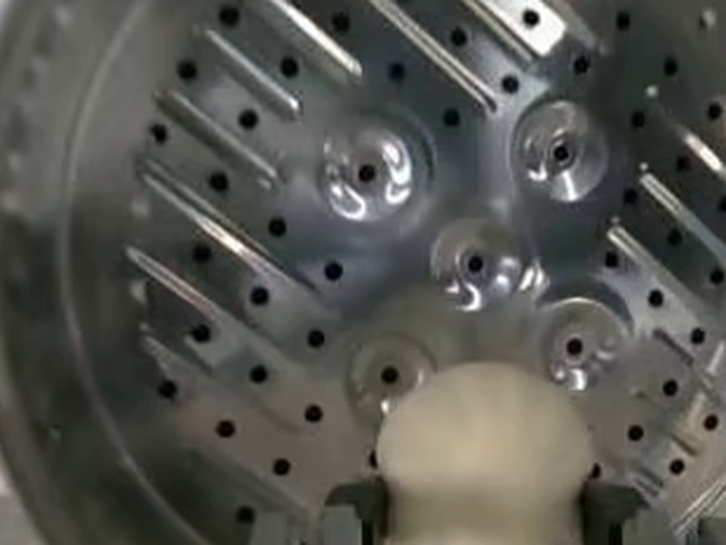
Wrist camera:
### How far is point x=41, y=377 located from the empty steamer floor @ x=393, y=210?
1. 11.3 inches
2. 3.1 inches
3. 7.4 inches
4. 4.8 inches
4

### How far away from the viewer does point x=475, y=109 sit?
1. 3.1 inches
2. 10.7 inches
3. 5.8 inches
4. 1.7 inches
2

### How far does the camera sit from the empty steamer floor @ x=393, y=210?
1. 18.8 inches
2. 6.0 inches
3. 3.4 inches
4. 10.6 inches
4

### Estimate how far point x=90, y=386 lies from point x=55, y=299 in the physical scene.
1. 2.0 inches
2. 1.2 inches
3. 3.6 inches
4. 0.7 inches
2

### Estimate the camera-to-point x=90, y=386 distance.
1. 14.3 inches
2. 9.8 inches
2

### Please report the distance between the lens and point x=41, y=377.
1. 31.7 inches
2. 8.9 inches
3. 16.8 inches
2

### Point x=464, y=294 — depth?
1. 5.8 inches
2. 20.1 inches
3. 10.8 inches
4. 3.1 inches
3

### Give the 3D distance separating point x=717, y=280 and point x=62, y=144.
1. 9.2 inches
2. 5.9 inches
1

